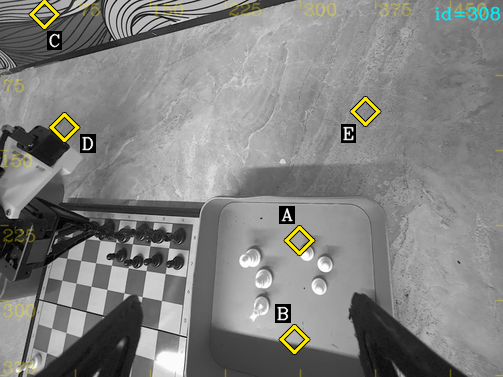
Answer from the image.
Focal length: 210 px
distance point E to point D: 550 mm
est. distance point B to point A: 100 mm
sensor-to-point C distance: 418 mm
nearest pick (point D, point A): point A
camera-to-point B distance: 237 mm
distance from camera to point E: 271 mm
